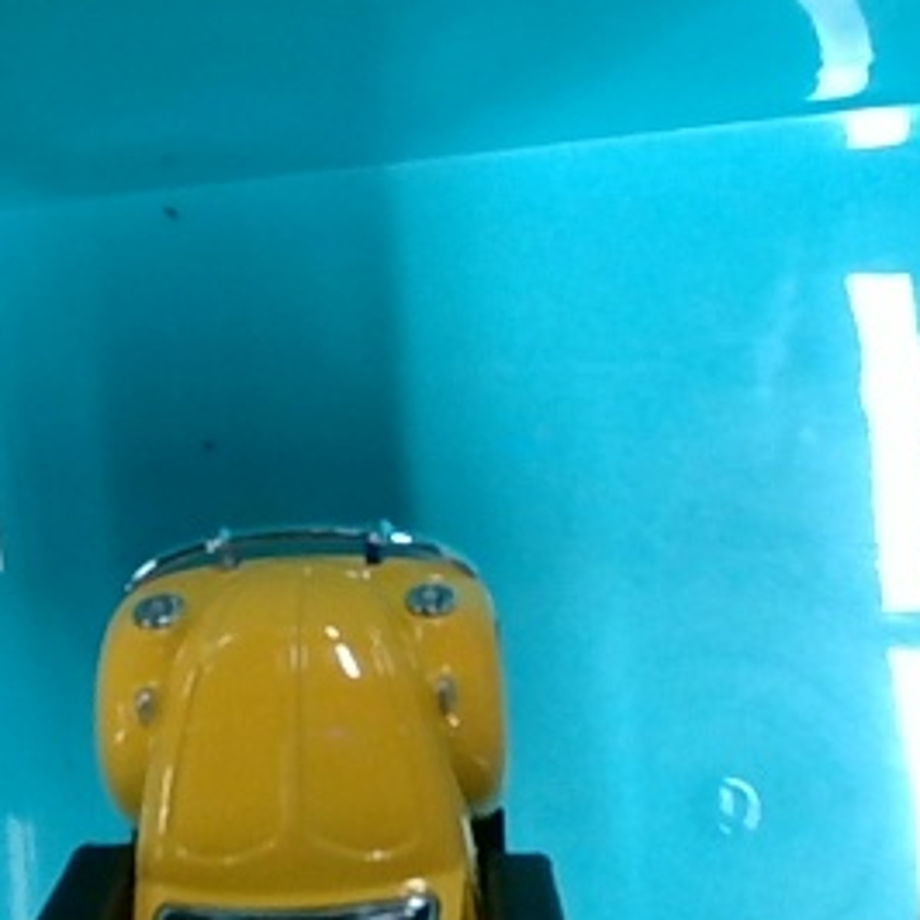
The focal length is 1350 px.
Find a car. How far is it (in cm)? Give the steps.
Pixel: (306, 859)
Opposite edges: (136, 886), (478, 880)
Size in pixels = √((478 - 136)² + (886 - 880)²) = 342 px
Real size ≈ 3.6 cm
Depth = focal length × real size / size in pixels = 1350 × 3.6 / 342 = 14.2 cm
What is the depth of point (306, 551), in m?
0.18
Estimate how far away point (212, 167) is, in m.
0.21
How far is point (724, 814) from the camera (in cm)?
21.4
